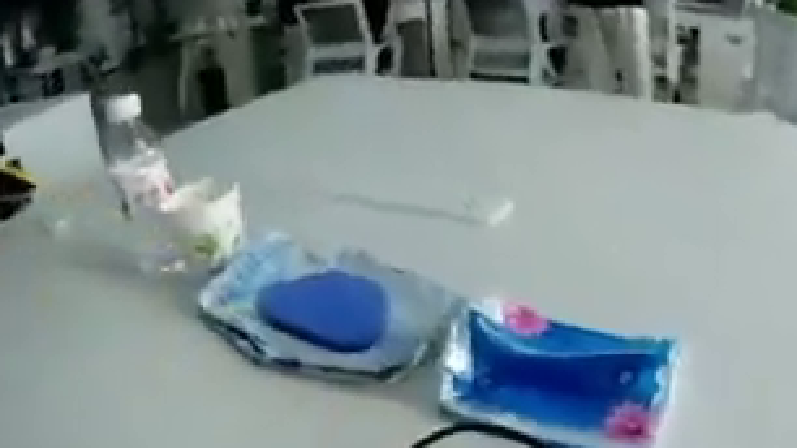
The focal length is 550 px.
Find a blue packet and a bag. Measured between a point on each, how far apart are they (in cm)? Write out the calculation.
Blue packet: at (563, 384), depth ≈ 32.1 cm
Bag: at (253, 295), depth ≈ 42.8 cm
Gap across the image ≈ 23.1 cm
Depth gap = 42.8 − 32.1 = 10.7 cm
Total distance = √(gap across the image² + depth gap²) = √(23.1² + 10.7²) = 25.5 cm
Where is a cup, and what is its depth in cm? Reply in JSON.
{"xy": [204, 220], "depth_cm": 42.7}
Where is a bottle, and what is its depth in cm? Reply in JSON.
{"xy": [131, 168], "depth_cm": 42.4}
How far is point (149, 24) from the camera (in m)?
4.334
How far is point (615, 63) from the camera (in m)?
2.498
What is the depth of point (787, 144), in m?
0.735
